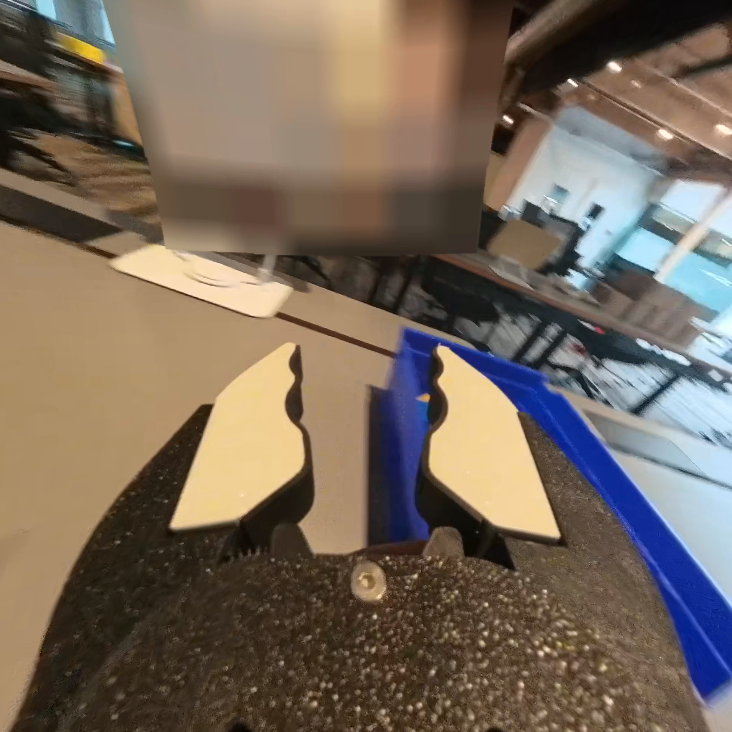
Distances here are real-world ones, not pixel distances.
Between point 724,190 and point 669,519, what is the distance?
7311 millimetres

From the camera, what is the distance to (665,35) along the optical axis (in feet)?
7.379

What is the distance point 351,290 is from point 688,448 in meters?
2.433

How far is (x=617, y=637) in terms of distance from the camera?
1.81 inches

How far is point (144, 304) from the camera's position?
39.5 cm

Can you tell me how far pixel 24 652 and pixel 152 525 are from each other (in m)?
0.195

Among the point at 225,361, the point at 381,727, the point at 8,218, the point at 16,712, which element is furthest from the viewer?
the point at 8,218

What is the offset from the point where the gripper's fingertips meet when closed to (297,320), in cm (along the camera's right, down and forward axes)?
(-11.0, -6.2, 35.4)

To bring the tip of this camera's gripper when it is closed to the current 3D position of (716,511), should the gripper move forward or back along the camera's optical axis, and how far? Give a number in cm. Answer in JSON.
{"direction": "forward", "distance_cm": 40.1}

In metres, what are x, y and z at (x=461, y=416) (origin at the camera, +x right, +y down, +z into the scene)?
(0.027, 0.014, 0.086)

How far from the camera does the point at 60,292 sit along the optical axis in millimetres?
358

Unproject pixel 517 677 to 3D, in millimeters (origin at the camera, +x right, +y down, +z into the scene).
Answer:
(20, 40, 40)

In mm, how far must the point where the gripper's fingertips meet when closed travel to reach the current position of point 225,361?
279

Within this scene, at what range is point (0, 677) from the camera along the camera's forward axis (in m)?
0.145

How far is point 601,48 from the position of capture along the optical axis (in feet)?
9.759

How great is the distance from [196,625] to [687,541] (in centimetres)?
66.4

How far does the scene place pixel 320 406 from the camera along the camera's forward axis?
364 millimetres

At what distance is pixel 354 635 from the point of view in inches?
1.69

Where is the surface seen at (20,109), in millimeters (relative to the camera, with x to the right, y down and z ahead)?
(-2226, -1654, 1978)

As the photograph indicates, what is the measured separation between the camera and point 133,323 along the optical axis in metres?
0.361

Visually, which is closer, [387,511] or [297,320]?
[387,511]

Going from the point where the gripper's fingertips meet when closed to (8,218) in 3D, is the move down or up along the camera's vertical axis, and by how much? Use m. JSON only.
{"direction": "up", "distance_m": 0.200}

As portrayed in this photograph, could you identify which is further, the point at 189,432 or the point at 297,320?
the point at 297,320

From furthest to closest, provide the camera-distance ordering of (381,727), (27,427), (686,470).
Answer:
(686,470) > (27,427) > (381,727)

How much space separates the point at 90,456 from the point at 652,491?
757 millimetres

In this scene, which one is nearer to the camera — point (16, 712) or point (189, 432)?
point (189, 432)

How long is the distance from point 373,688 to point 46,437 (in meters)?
0.312
